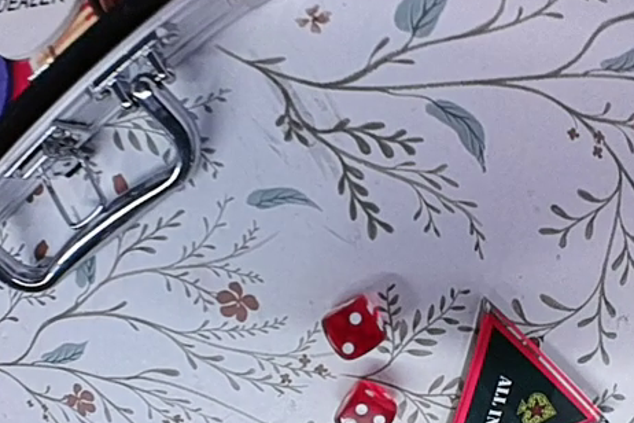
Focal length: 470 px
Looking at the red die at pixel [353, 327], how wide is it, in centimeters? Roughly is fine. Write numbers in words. two centimetres
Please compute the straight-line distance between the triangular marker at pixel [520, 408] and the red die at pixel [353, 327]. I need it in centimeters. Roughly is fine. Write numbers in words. seven centimetres
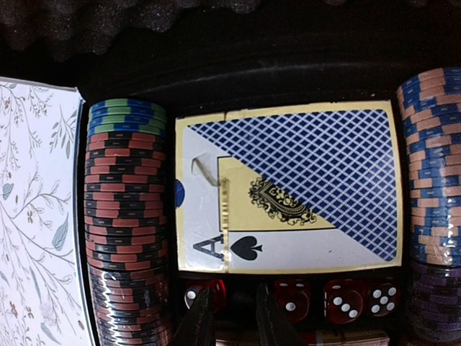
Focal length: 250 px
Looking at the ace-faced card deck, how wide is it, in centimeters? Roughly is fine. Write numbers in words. six centimetres
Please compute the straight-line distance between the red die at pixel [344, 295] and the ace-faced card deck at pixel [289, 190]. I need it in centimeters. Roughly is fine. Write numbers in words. five centimetres
